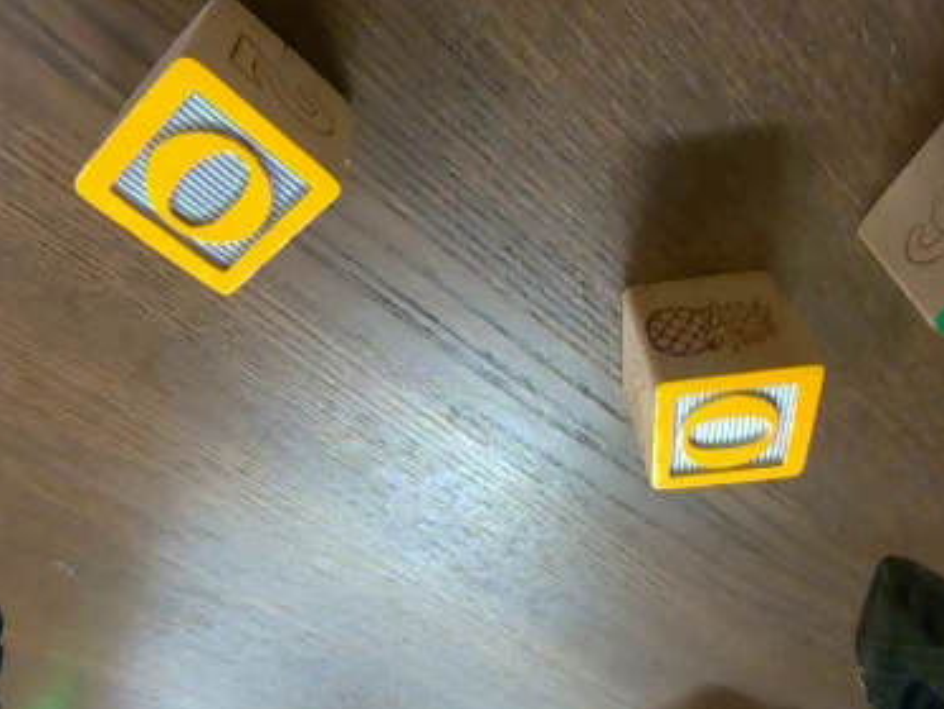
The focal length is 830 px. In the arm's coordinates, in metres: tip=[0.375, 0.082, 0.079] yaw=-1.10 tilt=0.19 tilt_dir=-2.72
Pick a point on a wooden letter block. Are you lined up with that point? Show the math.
Wooden letter block: pixel (720, 348)
Spot straight below the gripper: (403, 236)
Error right in the picture ≈ 0.059 m
Error up in the picture ≈ -0.009 m
Picture right, in the arm's axes = (cos(yaw), sin(yaw)) = (cos(-1.10), sin(-1.10)) = (0.454, -0.891)
Picture up, in the arm's axes = (-sin(yaw), cos(yaw)) = (0.891, 0.454)
Move = error right · picture right + error up · picture up = 0.059 · (0.454, -0.891) + (-0.009) · (0.891, 0.454) = (0.019, -0.057) m
New position = tip + move = (0.375, 0.082) + (0.019, -0.057) = (0.394, 0.025) m
Distance to move = √(0.019² + (-0.057)²) = 0.060 m
Lined up (within 0.02 m)? 0.060 ≥ 0.02, so no
